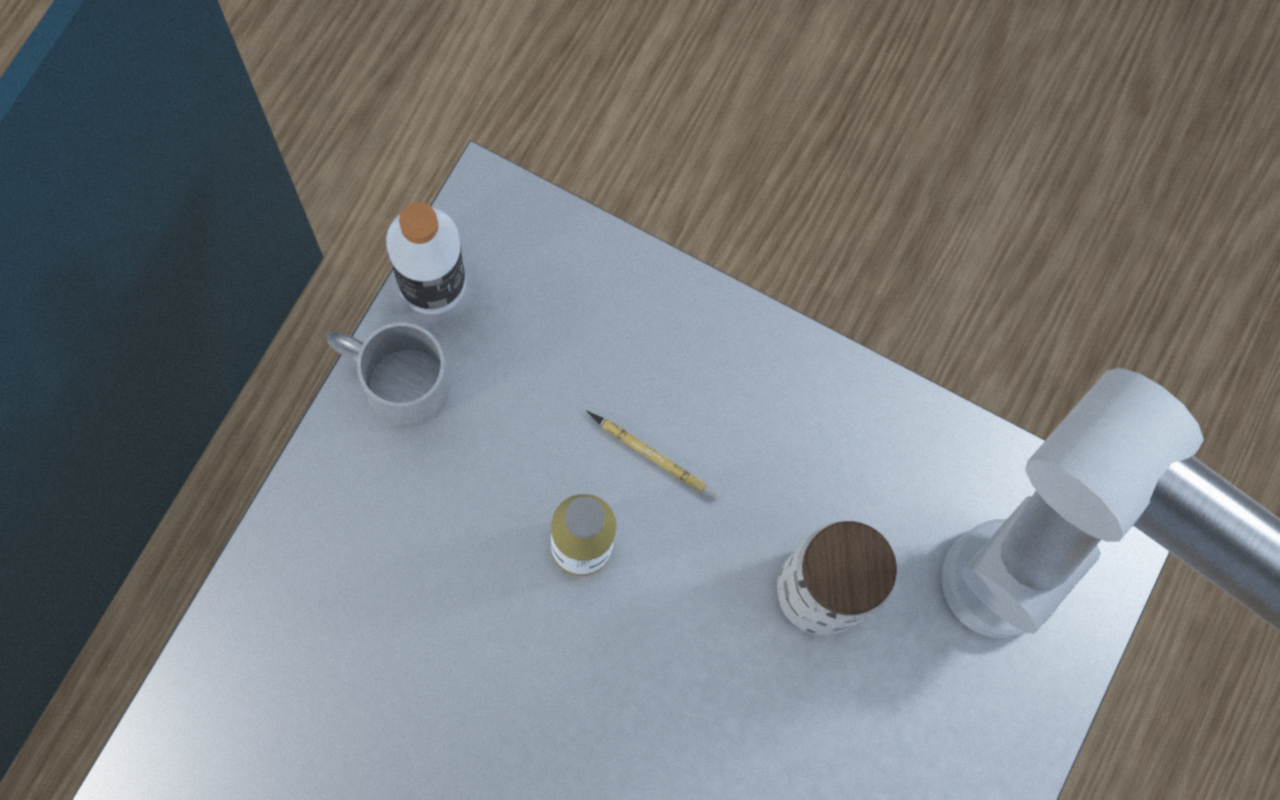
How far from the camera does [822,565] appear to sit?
1.278 meters

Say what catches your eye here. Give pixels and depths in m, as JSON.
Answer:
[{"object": "jar", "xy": [837, 578], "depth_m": 1.277}, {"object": "bottle", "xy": [582, 534], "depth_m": 1.267}]

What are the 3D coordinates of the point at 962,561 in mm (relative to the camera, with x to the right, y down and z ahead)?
(269, 134, 1395)

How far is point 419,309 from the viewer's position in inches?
57.06

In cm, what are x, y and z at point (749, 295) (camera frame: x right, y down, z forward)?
(9.7, -9.2, 147.6)

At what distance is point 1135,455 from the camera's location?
1.011m

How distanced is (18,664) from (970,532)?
1.129 m

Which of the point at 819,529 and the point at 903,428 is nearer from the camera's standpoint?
the point at 819,529

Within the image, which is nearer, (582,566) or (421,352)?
(582,566)

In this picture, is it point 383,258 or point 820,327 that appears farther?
point 383,258

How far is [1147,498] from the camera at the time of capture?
1.022 m

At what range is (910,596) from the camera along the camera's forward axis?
1.421 m

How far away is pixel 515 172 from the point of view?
1.492 m

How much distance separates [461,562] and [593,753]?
0.193 meters

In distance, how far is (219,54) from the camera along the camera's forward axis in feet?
5.230

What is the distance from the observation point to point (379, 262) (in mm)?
2249

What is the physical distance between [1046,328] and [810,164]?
392 mm
